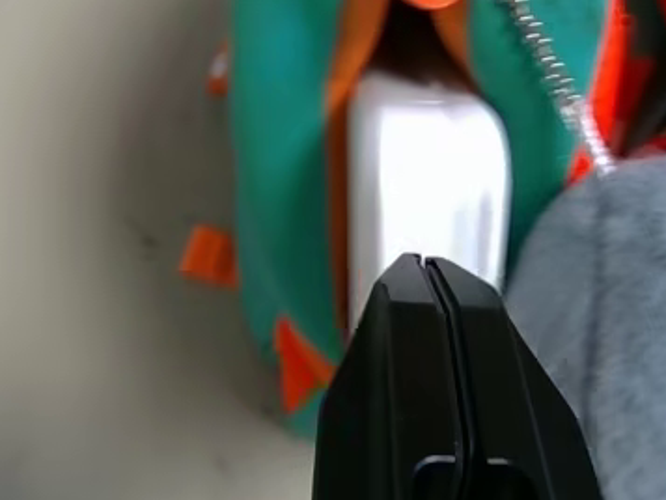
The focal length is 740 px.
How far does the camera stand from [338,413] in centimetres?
9.2

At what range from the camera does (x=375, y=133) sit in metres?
0.151

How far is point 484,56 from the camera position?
0.152m

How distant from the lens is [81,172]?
0.350m

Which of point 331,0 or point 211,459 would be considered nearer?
point 331,0

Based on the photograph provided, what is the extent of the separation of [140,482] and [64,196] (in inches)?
5.28

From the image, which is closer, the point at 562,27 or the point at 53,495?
the point at 562,27

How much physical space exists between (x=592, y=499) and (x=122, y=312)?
0.274 meters

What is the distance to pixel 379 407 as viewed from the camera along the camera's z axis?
9.0 cm

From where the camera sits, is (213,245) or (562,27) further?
(213,245)

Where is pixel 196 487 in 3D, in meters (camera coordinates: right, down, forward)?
(-0.055, 0.097, 0.303)

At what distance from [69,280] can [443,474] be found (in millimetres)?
278

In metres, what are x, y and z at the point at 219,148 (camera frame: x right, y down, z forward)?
(-0.055, -0.050, 0.363)

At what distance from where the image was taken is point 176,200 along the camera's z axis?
35.0 cm

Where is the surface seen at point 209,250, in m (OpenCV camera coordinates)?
(-0.056, 0.000, 0.338)

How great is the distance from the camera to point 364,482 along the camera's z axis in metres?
0.081

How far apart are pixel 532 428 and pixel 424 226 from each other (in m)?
0.061

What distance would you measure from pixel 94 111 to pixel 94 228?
6.3 cm

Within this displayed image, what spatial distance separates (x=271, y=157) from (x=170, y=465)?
0.590 ft

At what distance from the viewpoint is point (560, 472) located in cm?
8.3

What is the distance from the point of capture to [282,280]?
183mm
